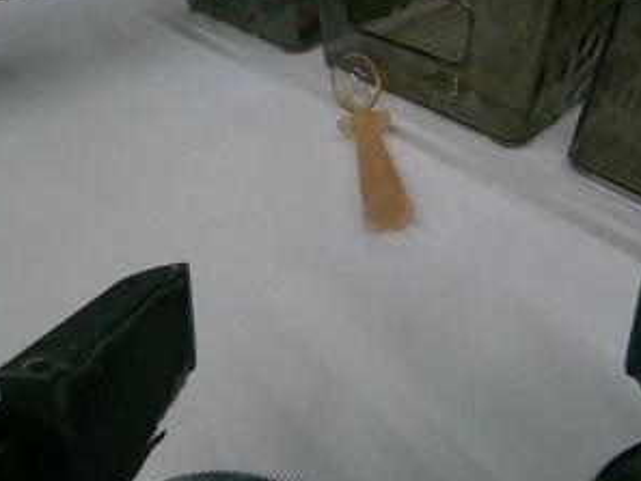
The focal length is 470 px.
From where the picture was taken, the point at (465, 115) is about 9.2 in away.
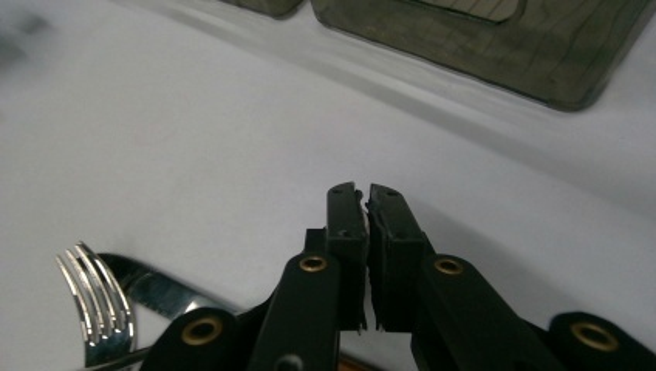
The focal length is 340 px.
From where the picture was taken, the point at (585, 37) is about 4.2 in away.
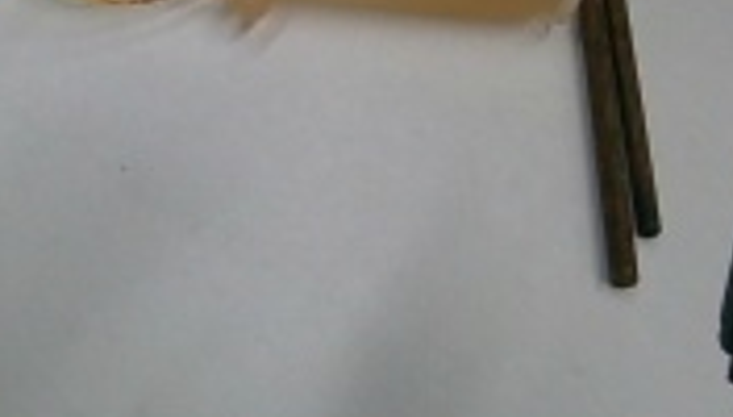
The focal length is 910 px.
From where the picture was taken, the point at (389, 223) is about 7.1 in away.
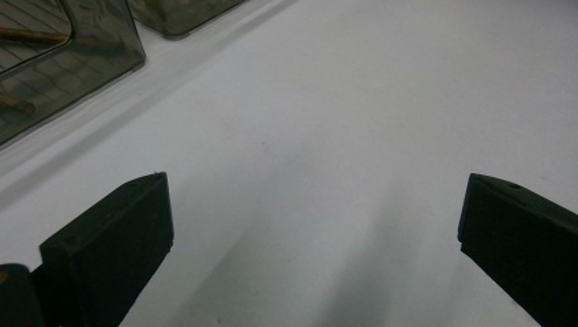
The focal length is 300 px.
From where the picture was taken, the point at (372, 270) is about 4.9 in away.
